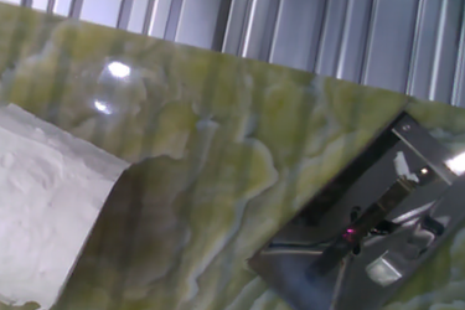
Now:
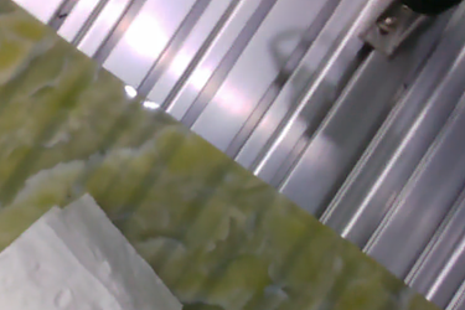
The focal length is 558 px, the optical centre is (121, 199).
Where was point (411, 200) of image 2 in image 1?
[287, 5]
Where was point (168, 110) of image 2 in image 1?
[54, 10]
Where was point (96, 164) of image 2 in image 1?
[10, 79]
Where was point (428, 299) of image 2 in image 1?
[339, 77]
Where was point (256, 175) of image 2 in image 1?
[150, 35]
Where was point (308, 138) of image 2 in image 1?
out of view
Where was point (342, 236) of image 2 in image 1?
[243, 56]
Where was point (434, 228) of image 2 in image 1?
[317, 20]
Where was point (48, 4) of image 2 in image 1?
out of view
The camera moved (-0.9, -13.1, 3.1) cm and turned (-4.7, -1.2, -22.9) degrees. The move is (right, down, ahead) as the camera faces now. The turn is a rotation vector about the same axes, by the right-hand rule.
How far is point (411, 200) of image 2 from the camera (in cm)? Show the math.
In image 1: (287, 5)
Lens distortion: small
Without the rotation = (287, 5) rotated by (4.7, 1.2, 22.9) degrees = (378, 38)
Shift in y = 38 − 200 = -162 px
Pixels from centre = 38 − 199 = -161 px
Depth = (focal length × move down − pixels from centre × move ahead) / shift = (558 × (-13.1) − (-161) × 3.1) / (-162) = (-7309.8 − (-499.1)) / (-162) = -6810.7 / (-162) = 42.0 cm
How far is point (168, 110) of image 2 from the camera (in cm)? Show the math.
In image 1: (54, 10)
Lens distortion: small
Without the rotation = (54, 10) rotated by (4.7, 1.2, 22.9) degrees = (154, -51)
Shift in y = -51 − 110 = -161 px
Pixels from centre = -51 − 199 = -250 px
Depth = (focal length × move down − pixels from centre × move ahead) / shift = (558 × (-13.1) − (-250) × 3.1) / (-161) = (-7309.8 − (-775)) / (-161) = -6534.8 / (-161) = 40.6 cm
